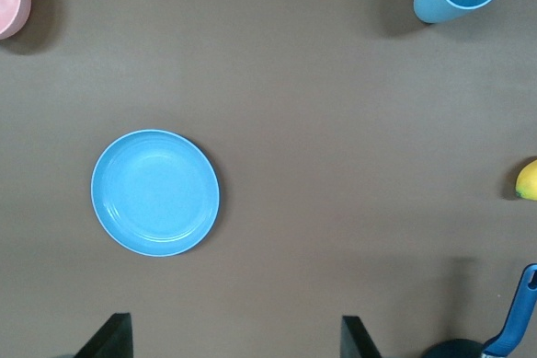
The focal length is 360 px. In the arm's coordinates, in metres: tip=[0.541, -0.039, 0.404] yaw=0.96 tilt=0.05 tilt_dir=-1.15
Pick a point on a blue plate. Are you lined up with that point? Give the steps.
Blue plate: at (154, 193)
Spot straight below the gripper: (261, 190)
Gap right in the image ≈ -0.168 m
Gap up in the image ≈ -0.002 m
Image right, in the arm's axes = (cos(yaw), sin(yaw)) = (cos(0.96), sin(0.96)) = (0.574, 0.819)
Image up, in the arm's axes = (-sin(yaw), cos(yaw)) = (-0.819, 0.574)
Move = gap right × image right + gap up × image up = -0.168 × (0.574, 0.819) + (-0.002) × (-0.819, 0.574) = (-0.095, -0.139) m
Goal = tip + move = (0.541, -0.039) + (-0.095, -0.139) = (0.446, -0.178) m
Length of the move = √((-0.095)² + (-0.139)²) = 0.168 m
Lined up (within 0.02 m)? 0.168 ≥ 0.02, so no
